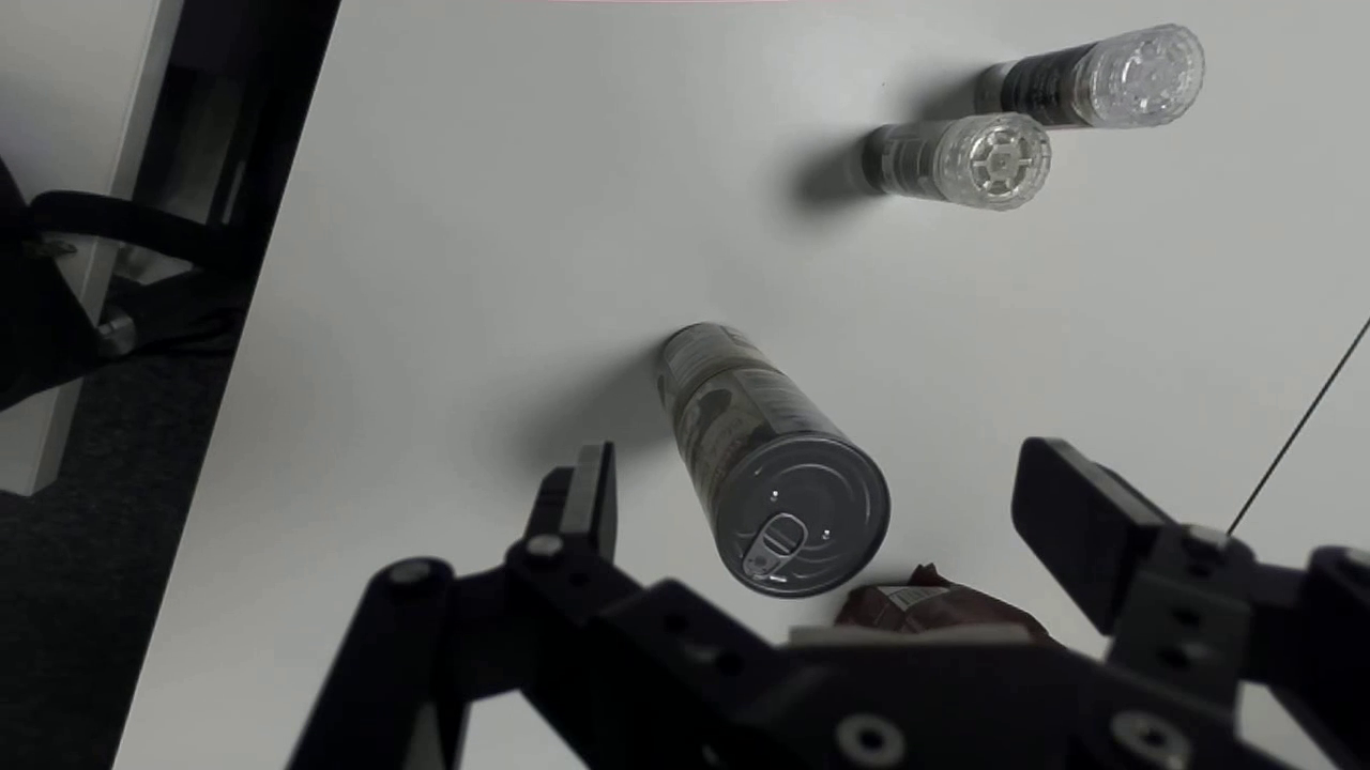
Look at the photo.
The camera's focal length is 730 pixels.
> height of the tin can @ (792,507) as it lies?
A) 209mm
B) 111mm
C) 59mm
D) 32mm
A) 209mm
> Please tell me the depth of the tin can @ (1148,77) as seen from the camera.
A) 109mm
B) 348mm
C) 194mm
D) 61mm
B) 348mm
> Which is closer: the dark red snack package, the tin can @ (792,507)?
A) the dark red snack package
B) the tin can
B) the tin can
